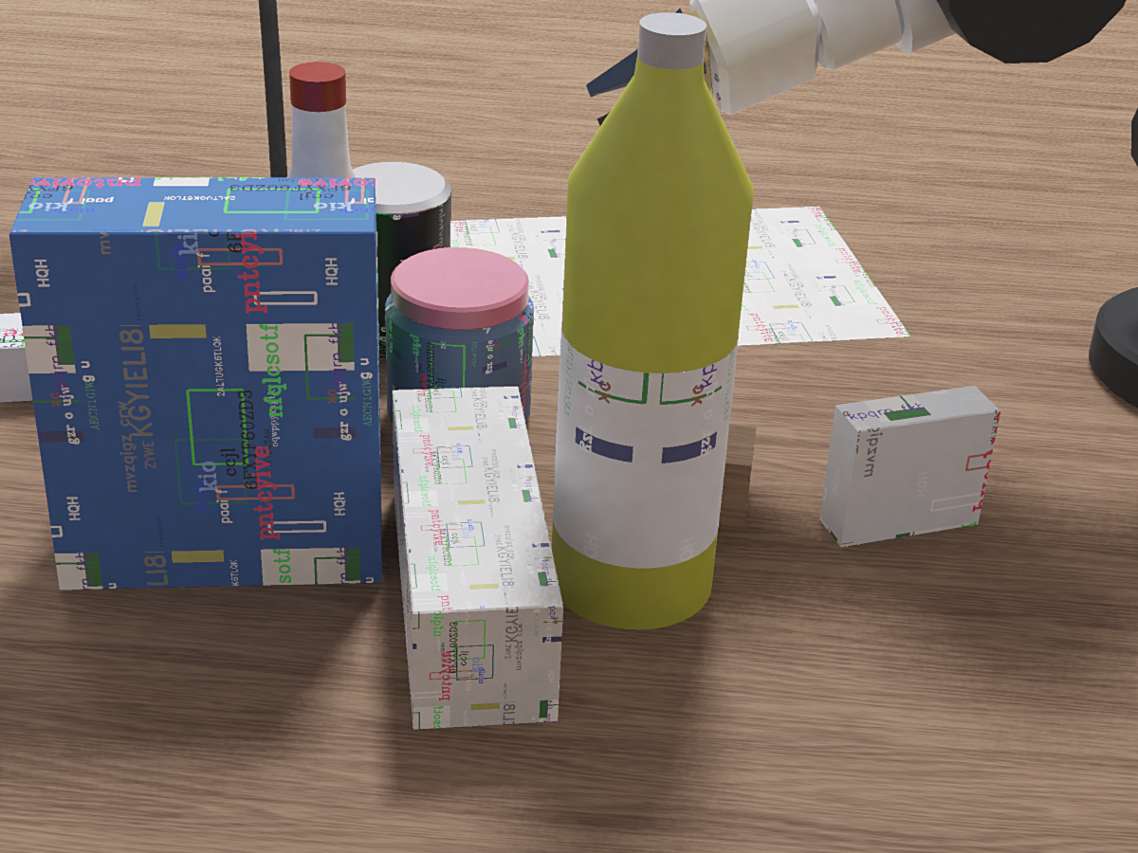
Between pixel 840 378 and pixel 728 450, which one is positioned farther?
pixel 840 378

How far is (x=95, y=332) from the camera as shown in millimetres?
834

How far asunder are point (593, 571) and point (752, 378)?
28.2 centimetres

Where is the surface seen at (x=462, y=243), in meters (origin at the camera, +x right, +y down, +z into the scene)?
(-0.079, -0.136, 1.283)

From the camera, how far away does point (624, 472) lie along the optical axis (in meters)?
0.855

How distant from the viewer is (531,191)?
136.5 cm

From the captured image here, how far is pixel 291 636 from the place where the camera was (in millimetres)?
889

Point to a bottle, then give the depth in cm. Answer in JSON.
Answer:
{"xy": [649, 341], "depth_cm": 81.4}

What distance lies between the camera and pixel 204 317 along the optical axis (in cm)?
83.5

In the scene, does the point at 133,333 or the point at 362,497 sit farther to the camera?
the point at 362,497

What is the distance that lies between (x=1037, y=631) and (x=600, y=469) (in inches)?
10.03

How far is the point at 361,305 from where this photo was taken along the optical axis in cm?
84.0

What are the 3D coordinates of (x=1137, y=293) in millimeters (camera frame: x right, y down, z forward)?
(387, -91, 1182)

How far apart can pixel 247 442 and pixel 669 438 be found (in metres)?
0.213

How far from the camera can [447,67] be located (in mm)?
1589

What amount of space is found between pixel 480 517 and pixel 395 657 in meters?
0.086

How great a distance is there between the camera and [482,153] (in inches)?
56.15
